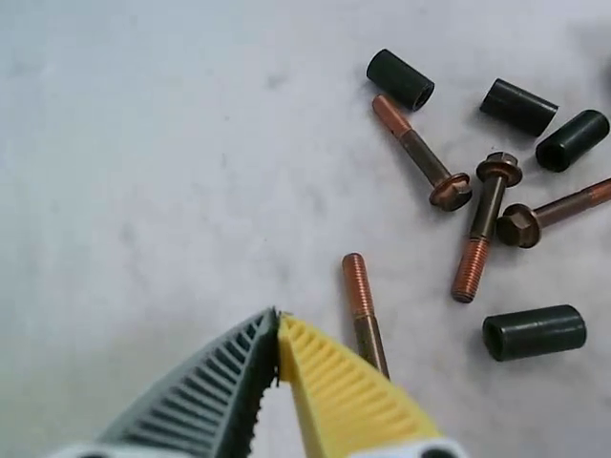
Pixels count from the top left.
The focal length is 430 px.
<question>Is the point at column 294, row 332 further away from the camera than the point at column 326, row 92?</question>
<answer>No</answer>
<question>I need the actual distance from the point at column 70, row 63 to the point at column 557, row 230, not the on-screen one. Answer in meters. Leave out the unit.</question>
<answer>0.302</answer>
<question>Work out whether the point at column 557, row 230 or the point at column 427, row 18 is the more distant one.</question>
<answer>point at column 427, row 18</answer>
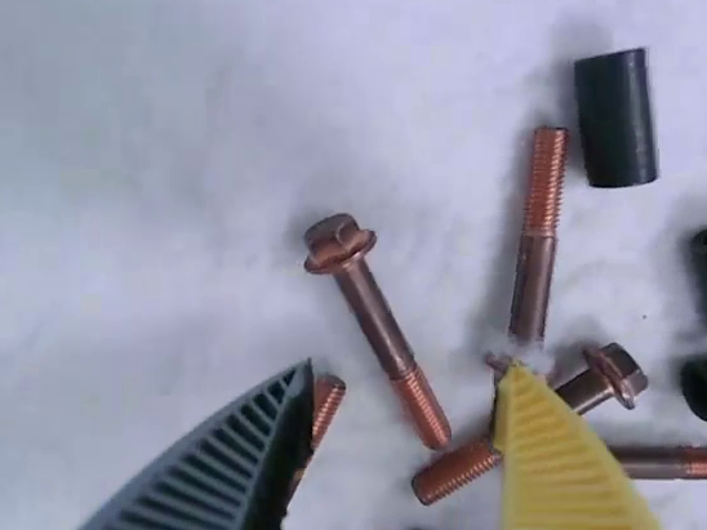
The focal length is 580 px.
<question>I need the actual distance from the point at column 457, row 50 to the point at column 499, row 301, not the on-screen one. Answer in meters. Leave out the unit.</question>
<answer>0.072</answer>
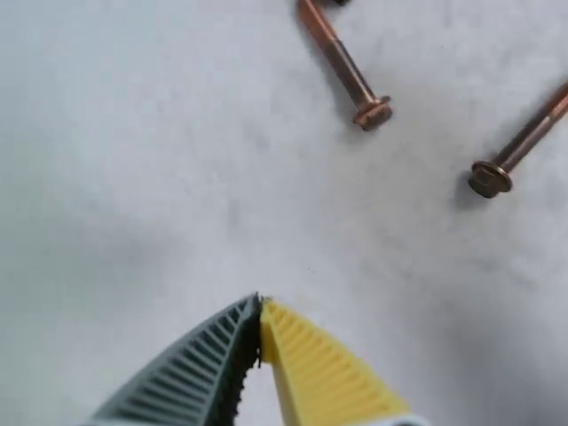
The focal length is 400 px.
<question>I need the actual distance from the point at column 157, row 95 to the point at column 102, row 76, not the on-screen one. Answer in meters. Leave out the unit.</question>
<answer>0.030</answer>
